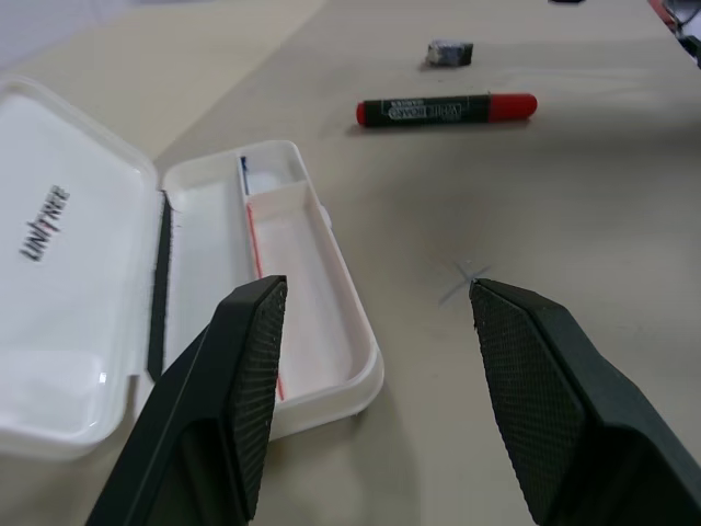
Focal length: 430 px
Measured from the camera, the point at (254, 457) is 7.1 centimetres away.
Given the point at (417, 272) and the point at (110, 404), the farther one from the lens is the point at (417, 272).
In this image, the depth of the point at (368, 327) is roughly 16.9 centimetres.
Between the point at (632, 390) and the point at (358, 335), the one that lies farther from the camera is the point at (358, 335).
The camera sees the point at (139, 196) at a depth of 23.3 centimetres.
